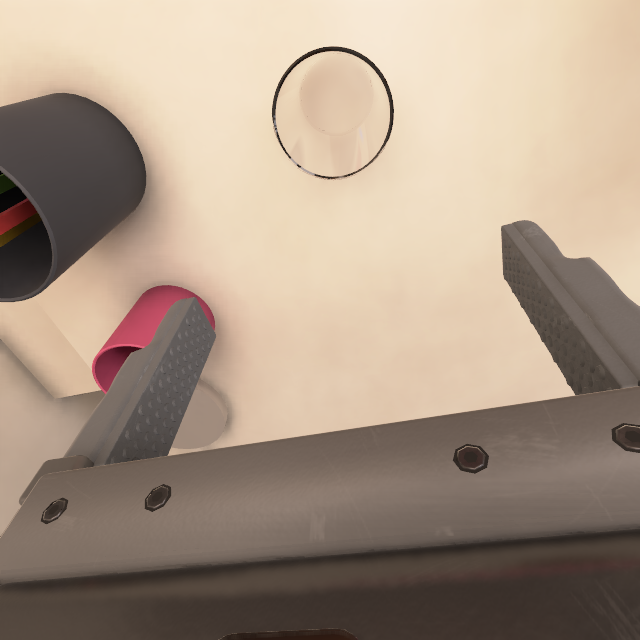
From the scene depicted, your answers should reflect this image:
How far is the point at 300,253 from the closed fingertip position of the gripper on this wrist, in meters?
0.23

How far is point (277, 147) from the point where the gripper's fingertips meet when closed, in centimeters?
21.3

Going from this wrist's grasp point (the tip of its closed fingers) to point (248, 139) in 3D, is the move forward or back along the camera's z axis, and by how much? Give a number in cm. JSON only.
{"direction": "forward", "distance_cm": 16.8}

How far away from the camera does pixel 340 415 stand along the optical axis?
1.631 feet

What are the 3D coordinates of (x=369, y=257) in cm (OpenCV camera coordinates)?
(4.4, -5.6, 37.4)

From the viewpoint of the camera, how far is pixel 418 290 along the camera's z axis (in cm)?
39.1

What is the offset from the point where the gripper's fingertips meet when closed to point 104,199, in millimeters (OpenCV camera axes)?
(-154, -69, 128)

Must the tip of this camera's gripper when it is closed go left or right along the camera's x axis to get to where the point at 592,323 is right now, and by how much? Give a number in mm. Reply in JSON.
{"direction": "right", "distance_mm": 51}

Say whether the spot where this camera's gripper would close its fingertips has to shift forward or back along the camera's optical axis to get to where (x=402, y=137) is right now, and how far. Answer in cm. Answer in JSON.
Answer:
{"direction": "forward", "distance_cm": 16.1}

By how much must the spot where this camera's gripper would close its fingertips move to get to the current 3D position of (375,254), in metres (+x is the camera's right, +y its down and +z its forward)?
(0.041, -0.046, 0.218)

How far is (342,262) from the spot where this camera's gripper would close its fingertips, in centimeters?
22.8

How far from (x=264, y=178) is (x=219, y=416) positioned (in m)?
0.28

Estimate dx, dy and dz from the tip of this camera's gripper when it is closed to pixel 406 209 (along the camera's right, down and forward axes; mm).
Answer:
(63, -79, 193)

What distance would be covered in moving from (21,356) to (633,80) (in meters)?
0.70

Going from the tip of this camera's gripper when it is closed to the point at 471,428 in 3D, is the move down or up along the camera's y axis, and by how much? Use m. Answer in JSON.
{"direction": "down", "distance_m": 0.029}

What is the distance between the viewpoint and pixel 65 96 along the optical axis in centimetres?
30.0

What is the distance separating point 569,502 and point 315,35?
315mm

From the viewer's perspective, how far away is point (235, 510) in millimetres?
64

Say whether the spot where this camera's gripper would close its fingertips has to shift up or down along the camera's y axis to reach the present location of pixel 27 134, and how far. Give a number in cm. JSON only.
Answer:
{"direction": "up", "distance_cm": 9.4}

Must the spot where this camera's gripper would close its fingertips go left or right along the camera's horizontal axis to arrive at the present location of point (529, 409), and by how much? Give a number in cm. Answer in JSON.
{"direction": "right", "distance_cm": 2.3}
